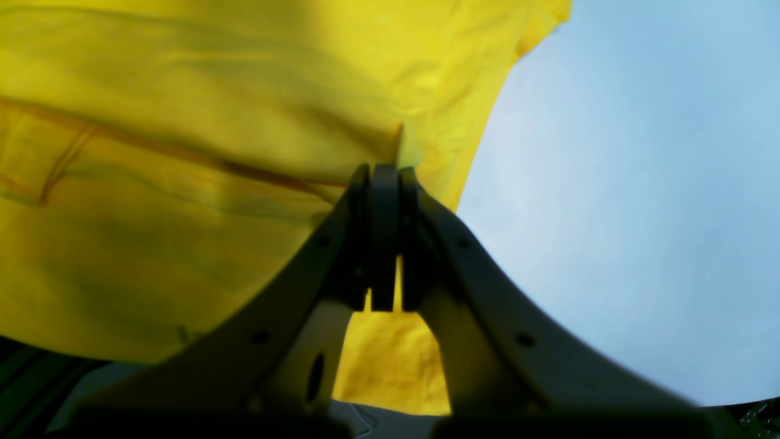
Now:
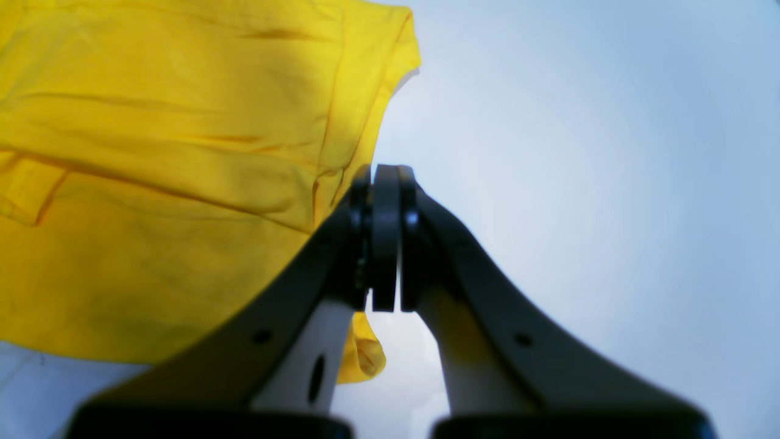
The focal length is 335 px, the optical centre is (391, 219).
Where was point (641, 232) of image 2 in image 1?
[775, 48]
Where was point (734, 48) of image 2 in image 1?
out of view
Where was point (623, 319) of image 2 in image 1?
[720, 162]
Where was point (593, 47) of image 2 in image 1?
out of view
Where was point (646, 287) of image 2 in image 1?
[760, 125]
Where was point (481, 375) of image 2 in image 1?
on the gripper
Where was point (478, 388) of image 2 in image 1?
on the gripper
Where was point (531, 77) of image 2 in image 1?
out of view
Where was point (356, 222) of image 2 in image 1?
on the gripper
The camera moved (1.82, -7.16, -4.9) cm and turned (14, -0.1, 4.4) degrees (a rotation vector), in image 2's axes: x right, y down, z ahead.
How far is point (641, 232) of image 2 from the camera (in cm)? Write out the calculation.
Same point in image 1: (775, 48)
Lens distortion: too large to triangulate
Depth ≈ 24.0 cm
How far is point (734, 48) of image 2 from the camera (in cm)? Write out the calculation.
Same point in image 1: out of view, so can't triangulate
Depth ≈ 25.1 cm
